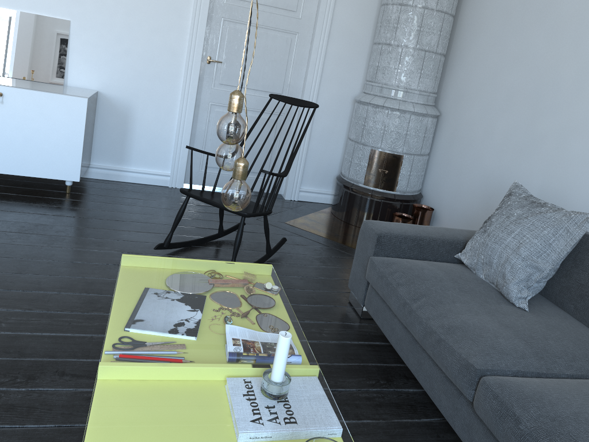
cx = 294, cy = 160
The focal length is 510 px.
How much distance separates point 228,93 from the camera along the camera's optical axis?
439 centimetres

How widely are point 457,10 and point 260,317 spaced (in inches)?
321

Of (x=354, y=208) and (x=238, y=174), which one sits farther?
(x=354, y=208)

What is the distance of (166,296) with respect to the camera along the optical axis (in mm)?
9639

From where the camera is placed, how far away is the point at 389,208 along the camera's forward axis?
4148mm

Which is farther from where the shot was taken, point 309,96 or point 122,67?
point 309,96

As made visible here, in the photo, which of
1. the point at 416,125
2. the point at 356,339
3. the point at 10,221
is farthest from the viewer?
the point at 416,125

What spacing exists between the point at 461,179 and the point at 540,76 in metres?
1.00

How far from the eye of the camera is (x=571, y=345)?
6.30 feet

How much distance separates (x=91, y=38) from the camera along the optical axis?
157 inches

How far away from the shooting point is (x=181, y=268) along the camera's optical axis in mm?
9810

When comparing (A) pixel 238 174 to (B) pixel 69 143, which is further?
(B) pixel 69 143

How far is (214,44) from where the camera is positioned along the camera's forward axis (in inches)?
168

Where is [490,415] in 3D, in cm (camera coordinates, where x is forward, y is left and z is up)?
(156, -60, -78)

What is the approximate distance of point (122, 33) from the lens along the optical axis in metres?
4.04

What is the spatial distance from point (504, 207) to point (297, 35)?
2.55m

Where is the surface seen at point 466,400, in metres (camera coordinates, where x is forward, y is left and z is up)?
(1.74, -0.59, -0.82)

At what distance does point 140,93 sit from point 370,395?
120 inches

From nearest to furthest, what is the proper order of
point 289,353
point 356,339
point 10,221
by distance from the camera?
point 356,339 → point 10,221 → point 289,353

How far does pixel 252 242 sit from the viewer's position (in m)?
3.45

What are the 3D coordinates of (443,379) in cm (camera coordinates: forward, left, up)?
(187, -55, -81)

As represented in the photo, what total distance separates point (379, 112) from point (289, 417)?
842 centimetres

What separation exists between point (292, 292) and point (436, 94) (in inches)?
94.1
